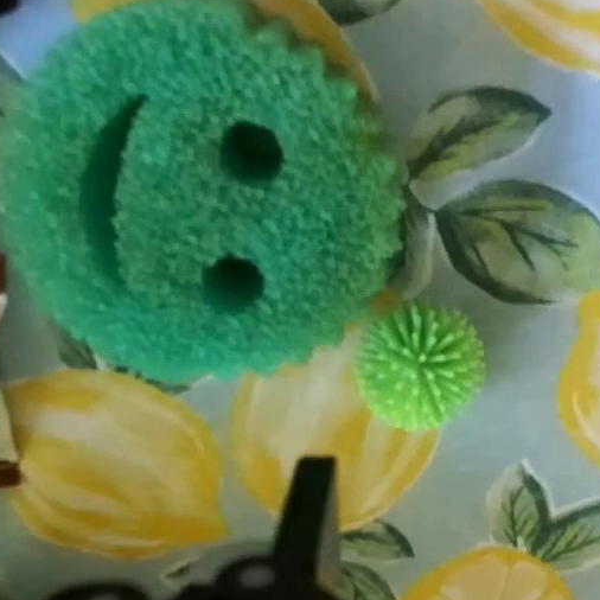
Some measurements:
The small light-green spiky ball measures 37 millimeters across.
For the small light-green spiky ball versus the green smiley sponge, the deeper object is the small light-green spiky ball.
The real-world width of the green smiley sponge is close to 96 millimeters.
